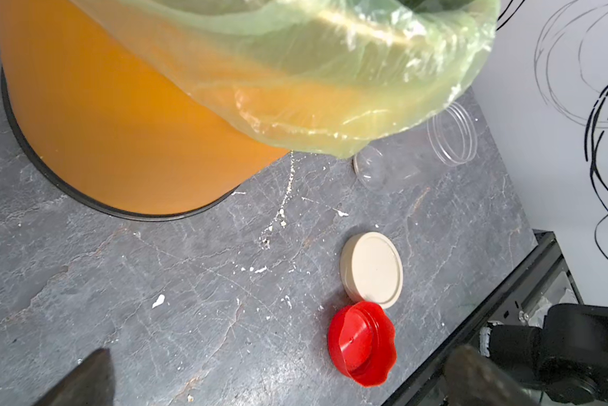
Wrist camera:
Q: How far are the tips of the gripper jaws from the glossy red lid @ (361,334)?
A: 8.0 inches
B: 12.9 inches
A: B
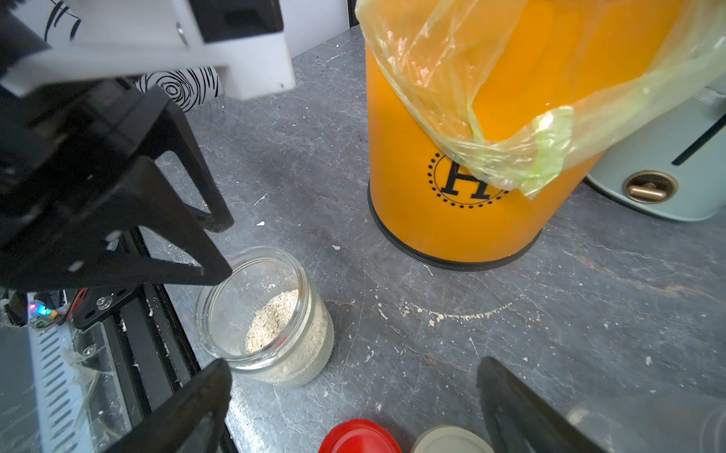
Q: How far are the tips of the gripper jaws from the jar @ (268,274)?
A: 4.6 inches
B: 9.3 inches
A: A
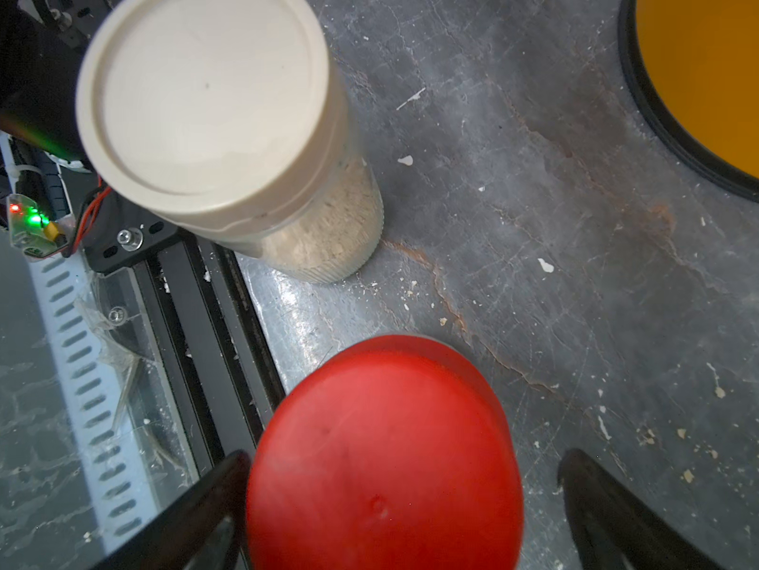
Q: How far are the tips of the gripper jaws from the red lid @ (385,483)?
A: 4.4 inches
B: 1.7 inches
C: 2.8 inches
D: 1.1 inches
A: D
